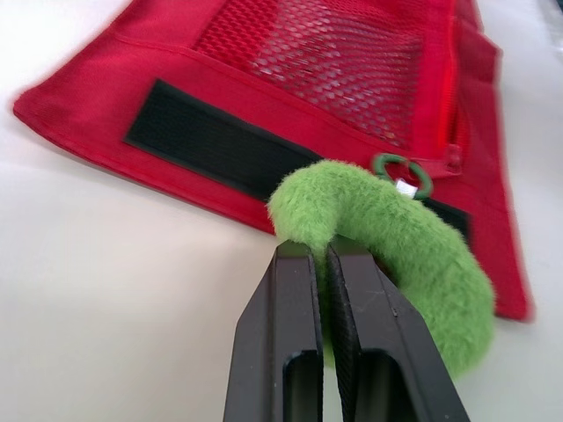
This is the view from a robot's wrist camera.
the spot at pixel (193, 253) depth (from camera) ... 10.8 centimeters
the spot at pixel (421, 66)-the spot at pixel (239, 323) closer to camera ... the spot at pixel (239, 323)
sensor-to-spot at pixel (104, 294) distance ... 9.7 centimeters
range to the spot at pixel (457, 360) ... 9.1 centimeters
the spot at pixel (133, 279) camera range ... 10.0 centimeters
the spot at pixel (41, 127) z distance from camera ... 10.9 centimeters
